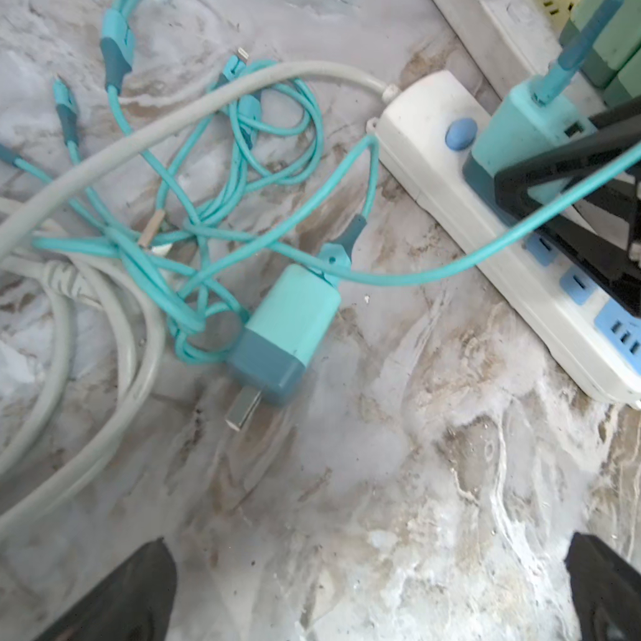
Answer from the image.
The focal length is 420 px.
Prompt: left/right distance from the fingertips to the teal plug near 287,327
(Unit: m)
Response: left 0.032 metres

Prompt: How much should the end effector move right or left, up or down, and forward or back to get to the longer white power strip near 549,290 in m?
Response: right 0.084 metres, then up 0.010 metres, then forward 0.123 metres

Prompt: From the jaws, how far left or right is the blue switch near 462,132 in m?
Response: right 0.044 metres

Prompt: How far in front of the tool tip does the blue switch near 462,132 sit along the tool axis, ignoring sideways offset in m?
Response: 0.164 metres

Prompt: Along the gripper's pointing direction, how far is the fingertip plane from the teal plug near 287,327 in m?
Response: 0.075 metres

